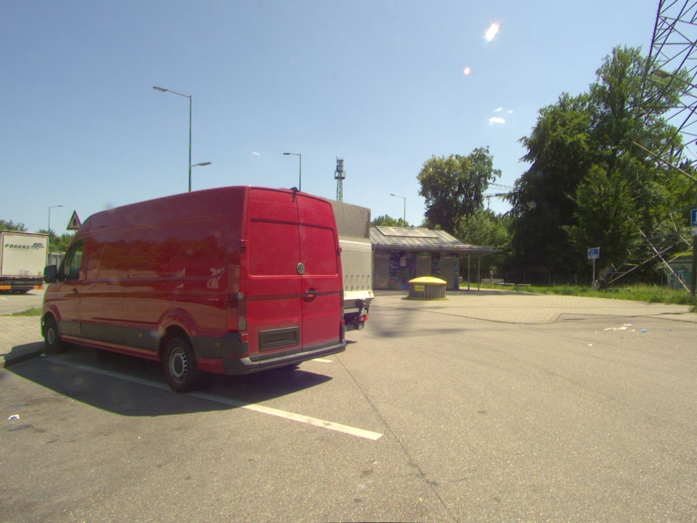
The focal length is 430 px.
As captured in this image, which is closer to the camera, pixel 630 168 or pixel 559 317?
pixel 559 317

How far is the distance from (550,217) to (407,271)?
26.7 metres

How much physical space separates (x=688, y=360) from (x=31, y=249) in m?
35.1

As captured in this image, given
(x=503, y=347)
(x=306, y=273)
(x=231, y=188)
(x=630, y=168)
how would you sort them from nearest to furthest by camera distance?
1. (x=231, y=188)
2. (x=306, y=273)
3. (x=503, y=347)
4. (x=630, y=168)

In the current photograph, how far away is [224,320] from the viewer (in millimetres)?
5002

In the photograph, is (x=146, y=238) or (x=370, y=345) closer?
(x=146, y=238)

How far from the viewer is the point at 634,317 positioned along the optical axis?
14.0 meters

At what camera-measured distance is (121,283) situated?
21.6 feet

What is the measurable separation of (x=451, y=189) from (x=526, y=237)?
1588cm

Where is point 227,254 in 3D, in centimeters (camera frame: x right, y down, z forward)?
(-141, -8, 508)

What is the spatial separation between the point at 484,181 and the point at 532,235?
553 inches

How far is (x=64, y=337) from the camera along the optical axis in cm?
798

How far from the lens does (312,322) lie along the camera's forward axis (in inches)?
224

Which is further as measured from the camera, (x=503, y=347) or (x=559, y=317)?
(x=559, y=317)

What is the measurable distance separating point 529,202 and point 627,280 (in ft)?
43.9

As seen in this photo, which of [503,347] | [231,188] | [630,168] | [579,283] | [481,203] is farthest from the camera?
[481,203]

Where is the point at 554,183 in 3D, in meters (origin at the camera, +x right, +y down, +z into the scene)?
(24.97, -9.09, 50.71)

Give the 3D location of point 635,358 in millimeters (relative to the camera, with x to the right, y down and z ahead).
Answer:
(4989, 1625, 7129)

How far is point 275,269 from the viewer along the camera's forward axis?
5.28 meters

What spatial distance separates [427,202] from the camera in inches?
2665

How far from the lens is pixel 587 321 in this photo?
13.0m

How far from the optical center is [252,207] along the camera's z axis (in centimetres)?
511

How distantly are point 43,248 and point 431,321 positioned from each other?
94.6 feet
